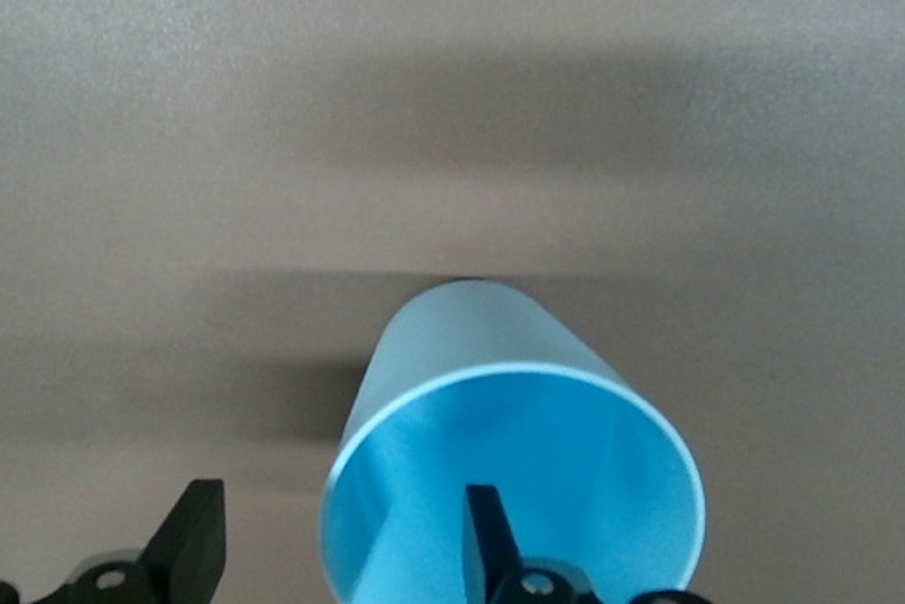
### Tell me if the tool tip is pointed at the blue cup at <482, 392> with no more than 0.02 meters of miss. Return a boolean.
False

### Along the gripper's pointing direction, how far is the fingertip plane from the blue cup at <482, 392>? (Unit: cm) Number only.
5.8

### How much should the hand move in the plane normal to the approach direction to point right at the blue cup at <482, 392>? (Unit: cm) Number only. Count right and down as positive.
4.0, -2.1

